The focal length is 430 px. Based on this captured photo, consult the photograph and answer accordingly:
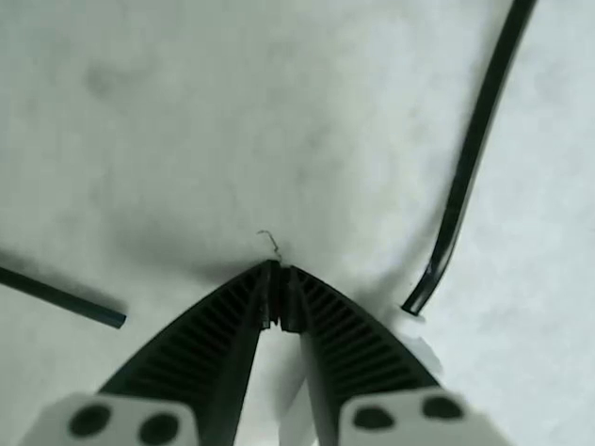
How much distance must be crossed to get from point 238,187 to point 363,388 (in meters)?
0.073

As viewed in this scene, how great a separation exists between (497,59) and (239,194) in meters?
0.089

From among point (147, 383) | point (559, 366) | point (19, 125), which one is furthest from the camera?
point (559, 366)

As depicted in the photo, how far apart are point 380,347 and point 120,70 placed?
0.102 m

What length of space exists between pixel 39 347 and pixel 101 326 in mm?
22

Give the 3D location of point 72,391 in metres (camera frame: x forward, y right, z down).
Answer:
(0.148, -0.078, 0.059)

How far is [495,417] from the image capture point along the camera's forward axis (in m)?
0.173

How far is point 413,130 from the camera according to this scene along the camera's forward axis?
13.6 centimetres

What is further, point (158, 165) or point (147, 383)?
point (158, 165)

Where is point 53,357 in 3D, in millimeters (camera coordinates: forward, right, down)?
(144, -82, 45)

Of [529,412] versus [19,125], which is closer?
[19,125]

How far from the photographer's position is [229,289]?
0.386 feet

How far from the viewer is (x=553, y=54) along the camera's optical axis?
133mm

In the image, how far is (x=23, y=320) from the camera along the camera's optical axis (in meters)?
0.139

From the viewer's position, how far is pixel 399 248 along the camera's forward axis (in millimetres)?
147

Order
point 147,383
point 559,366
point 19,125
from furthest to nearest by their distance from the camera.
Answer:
point 559,366 → point 19,125 → point 147,383

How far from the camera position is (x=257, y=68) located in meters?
0.125

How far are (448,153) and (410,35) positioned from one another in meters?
0.039

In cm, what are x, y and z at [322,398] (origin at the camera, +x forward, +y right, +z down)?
(8.8, 0.5, 3.6)

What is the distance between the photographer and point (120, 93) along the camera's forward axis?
0.122 meters

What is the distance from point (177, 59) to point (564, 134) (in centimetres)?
12.4

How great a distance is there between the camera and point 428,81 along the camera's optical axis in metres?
0.132

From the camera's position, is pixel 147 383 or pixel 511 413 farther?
pixel 511 413
